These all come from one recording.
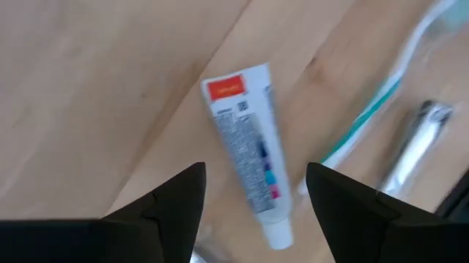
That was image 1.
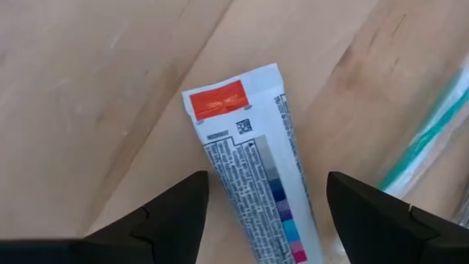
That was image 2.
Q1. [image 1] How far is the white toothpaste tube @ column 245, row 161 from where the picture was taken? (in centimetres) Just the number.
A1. 12.5

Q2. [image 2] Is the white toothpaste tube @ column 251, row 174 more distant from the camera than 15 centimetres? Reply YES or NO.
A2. NO

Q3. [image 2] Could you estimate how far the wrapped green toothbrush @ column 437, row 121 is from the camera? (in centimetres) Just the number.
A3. 10.4

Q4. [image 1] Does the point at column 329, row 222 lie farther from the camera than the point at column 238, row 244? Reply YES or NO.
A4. NO

